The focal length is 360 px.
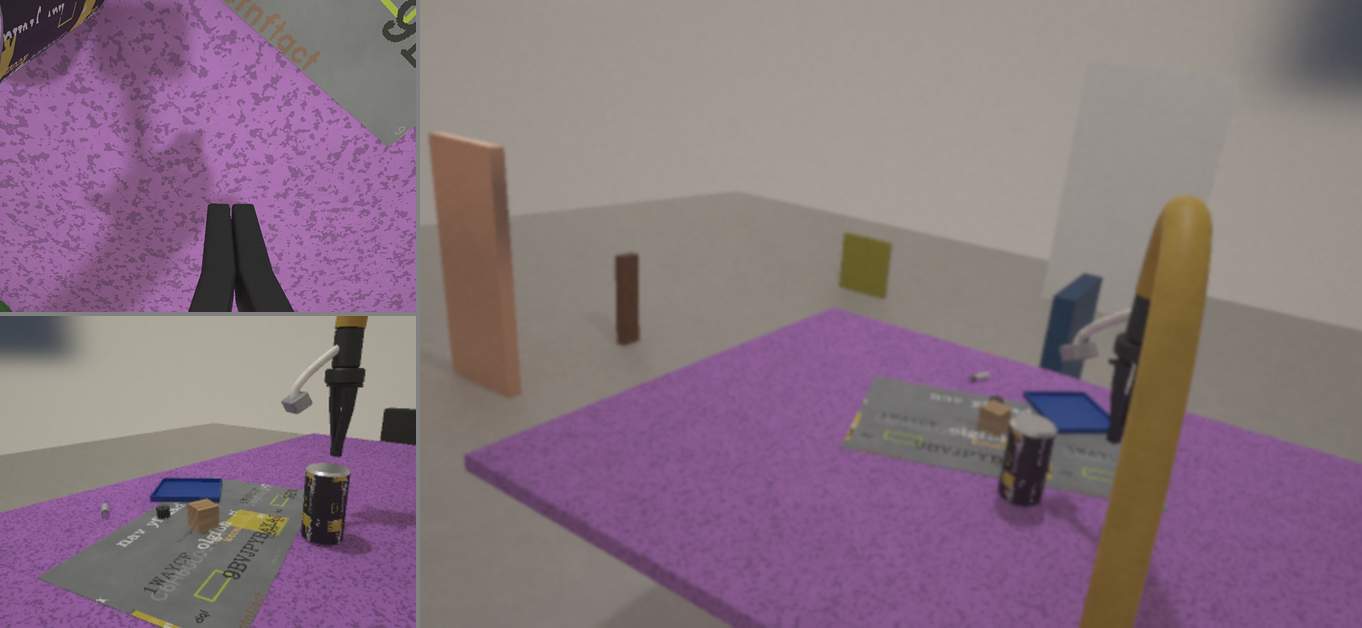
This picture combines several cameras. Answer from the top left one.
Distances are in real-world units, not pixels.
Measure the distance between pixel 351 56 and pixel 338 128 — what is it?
1.86 inches

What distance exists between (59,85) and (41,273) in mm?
176

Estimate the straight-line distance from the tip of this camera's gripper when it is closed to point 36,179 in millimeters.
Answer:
185

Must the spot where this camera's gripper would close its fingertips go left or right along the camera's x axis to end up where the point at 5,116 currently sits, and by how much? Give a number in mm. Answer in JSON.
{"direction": "left", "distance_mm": 135}

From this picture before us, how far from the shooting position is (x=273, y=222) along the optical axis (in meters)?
0.275

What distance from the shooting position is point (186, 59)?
0.208 m

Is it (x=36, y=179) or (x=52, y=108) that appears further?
(x=36, y=179)

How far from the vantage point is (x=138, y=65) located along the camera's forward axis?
210 millimetres

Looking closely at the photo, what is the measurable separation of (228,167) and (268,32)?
0.303 ft

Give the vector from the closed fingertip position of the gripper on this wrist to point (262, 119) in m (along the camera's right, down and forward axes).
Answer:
(0.028, -0.045, 0.109)

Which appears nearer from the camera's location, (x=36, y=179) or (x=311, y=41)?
(x=311, y=41)

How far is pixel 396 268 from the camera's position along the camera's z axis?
0.302 m

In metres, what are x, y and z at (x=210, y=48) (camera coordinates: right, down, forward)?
(0.001, -0.061, 0.204)

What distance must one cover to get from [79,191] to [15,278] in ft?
0.391

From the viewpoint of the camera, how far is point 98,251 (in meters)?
0.292

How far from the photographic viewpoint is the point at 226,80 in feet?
0.703

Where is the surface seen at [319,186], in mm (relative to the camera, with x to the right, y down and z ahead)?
(80, 22, 256)

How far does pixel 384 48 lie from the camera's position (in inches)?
7.98

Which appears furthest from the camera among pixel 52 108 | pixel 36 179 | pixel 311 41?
pixel 36 179

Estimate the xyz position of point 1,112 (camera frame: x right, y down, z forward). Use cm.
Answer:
(-13.0, -2.7, 22.6)

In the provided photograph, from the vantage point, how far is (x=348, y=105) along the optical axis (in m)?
0.221

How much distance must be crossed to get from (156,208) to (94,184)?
0.048 meters

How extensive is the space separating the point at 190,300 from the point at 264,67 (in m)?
0.221

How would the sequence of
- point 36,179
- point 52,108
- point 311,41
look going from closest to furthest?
1. point 311,41
2. point 52,108
3. point 36,179

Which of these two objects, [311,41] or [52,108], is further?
[52,108]

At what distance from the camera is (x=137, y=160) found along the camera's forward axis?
0.245m
